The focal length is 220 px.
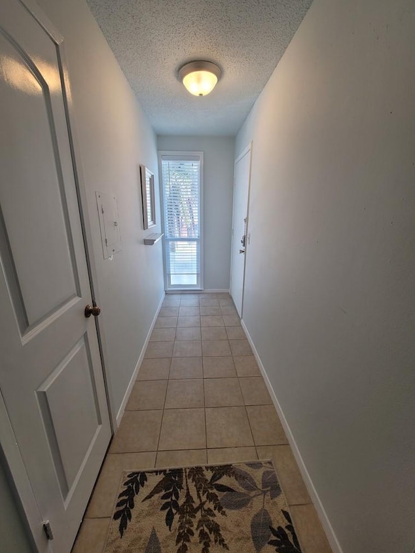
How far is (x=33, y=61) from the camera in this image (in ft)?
2.33

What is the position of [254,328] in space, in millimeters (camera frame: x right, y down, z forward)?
(483, 542, 2264)

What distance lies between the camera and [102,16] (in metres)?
1.17

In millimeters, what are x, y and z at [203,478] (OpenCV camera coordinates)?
(-20, 1105, 1199)

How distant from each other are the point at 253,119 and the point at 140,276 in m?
1.93

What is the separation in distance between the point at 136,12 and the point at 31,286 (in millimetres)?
1495

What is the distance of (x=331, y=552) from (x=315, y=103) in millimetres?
2033

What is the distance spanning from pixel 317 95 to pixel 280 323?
1300 mm

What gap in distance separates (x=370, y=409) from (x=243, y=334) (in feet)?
6.18

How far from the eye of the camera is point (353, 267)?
0.82 meters

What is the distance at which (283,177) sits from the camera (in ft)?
4.81

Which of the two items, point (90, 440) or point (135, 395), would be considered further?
point (135, 395)

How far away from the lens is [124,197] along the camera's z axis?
168 cm

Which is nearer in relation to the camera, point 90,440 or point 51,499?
point 51,499

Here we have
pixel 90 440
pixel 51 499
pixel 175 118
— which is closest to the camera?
pixel 51 499

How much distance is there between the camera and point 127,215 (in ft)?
5.76

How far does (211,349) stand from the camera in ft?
7.62

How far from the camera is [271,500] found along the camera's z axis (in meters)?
1.11

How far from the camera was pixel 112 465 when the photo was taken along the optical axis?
1265mm

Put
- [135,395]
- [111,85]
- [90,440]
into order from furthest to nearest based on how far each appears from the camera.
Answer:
[135,395] > [111,85] > [90,440]

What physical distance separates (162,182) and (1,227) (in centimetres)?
299

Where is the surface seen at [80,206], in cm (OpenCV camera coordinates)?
(-59, -32, 101)

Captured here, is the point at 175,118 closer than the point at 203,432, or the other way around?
the point at 203,432
